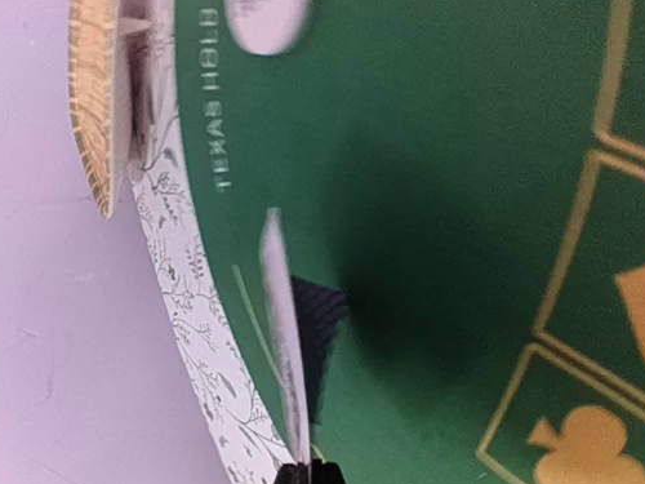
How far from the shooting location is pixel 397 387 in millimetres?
135

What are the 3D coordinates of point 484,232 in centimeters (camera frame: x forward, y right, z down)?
(9.7, 3.7, -0.2)

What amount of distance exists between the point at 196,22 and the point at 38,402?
1.176ft

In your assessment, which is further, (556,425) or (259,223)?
(259,223)

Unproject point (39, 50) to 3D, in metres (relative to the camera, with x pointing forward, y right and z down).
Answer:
(0.380, -0.305, -0.212)

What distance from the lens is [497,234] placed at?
9.5 cm

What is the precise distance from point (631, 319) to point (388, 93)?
7.9 centimetres

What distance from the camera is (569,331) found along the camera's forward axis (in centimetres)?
8.4

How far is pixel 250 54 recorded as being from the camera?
15.5cm

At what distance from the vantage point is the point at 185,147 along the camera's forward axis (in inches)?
9.00

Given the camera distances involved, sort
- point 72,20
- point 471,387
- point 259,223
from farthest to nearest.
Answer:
point 72,20, point 259,223, point 471,387

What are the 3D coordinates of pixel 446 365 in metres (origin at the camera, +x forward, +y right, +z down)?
(0.116, 0.035, 0.034)

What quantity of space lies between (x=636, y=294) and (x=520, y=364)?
3.5 cm

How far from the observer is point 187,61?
0.664ft

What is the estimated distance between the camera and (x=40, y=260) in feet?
1.179

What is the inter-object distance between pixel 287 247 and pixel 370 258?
4.6cm

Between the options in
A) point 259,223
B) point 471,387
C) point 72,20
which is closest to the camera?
point 471,387

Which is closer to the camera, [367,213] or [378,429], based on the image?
[367,213]

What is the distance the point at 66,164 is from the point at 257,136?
1.051 ft

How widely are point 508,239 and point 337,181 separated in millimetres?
59

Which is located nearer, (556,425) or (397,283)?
(556,425)

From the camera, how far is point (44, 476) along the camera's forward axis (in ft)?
1.043

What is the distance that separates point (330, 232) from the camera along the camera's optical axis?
144mm
